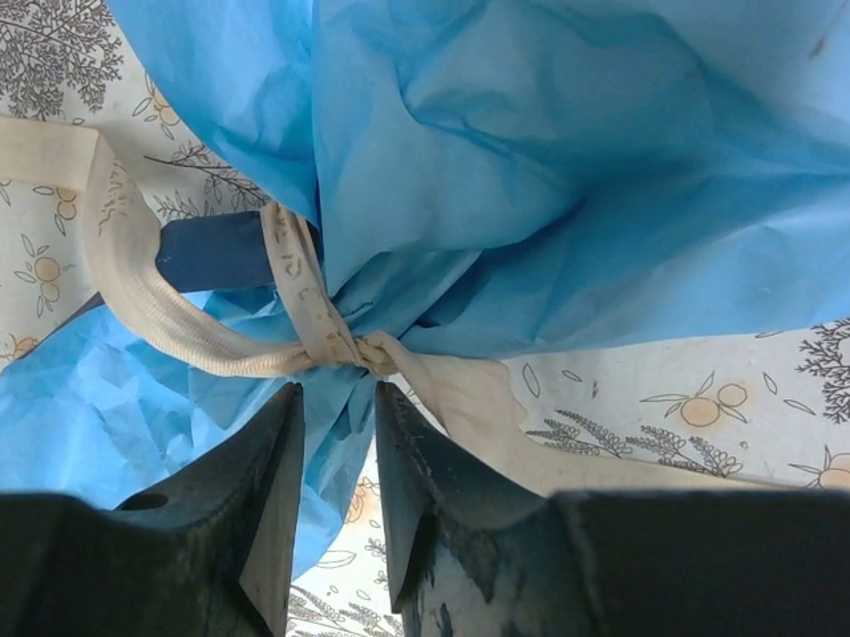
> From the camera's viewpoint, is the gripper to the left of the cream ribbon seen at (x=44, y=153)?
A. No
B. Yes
A
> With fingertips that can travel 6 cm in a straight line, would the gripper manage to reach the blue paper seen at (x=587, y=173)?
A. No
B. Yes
A
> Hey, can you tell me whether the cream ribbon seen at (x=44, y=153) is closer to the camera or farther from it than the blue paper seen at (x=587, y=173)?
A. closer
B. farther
B
